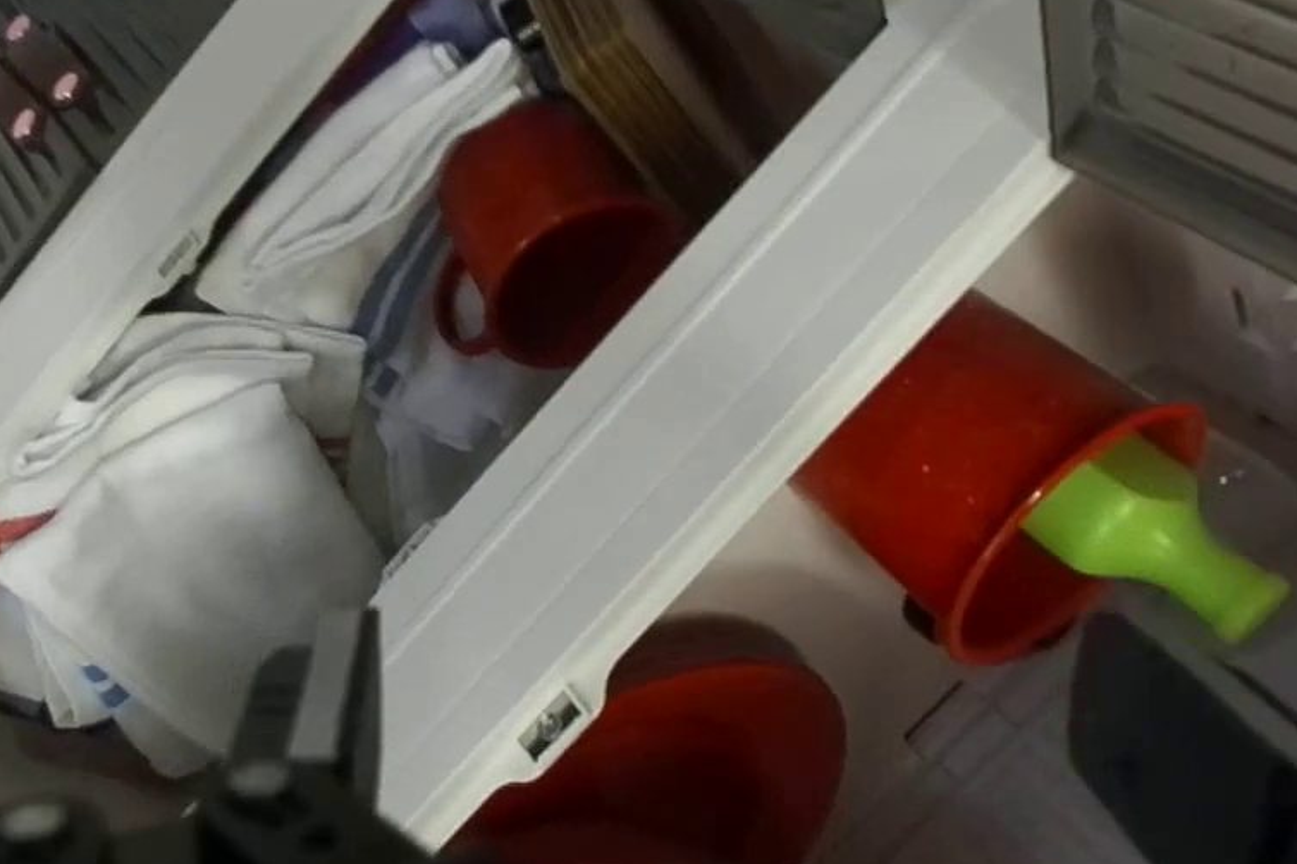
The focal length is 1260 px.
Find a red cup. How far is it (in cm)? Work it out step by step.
Location: (998, 408)
Edge pixels: (901, 584), (1101, 370)
Size in the image = √((1101 - 901)² + (584 - 370)²) = 293 px
Physical size ≈ 7.9 cm
Distance from the camera = focal length × physical size / size in the image = 1260 × 7.9 / 293 = 34.0 cm
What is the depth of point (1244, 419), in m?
0.468
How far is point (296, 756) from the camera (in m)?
0.120
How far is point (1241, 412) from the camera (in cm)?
47.1
